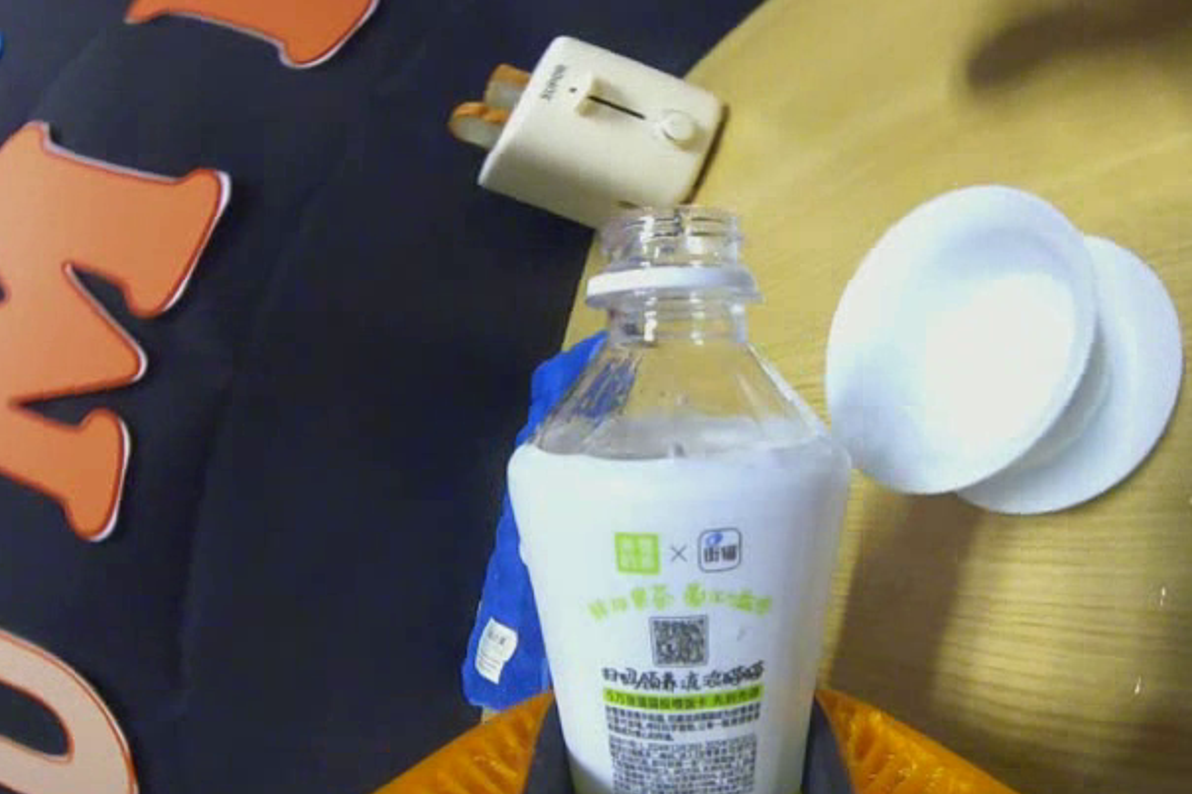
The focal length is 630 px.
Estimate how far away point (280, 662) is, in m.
0.491
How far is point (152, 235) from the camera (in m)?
0.425
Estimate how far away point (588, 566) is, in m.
0.096
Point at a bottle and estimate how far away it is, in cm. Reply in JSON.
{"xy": [678, 473], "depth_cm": 9.0}
